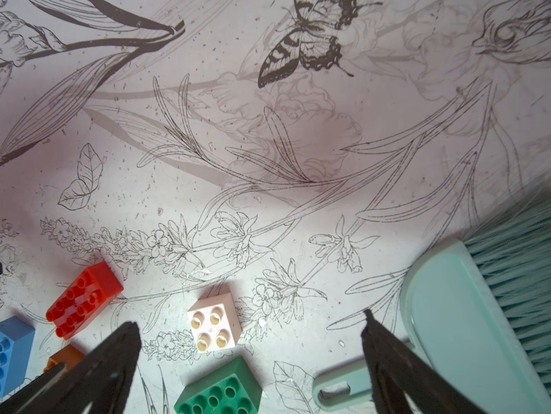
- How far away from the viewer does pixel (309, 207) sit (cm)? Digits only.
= 18
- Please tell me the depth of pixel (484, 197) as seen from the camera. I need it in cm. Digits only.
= 16
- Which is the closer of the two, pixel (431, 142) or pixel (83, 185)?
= pixel (431, 142)
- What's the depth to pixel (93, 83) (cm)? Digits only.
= 19
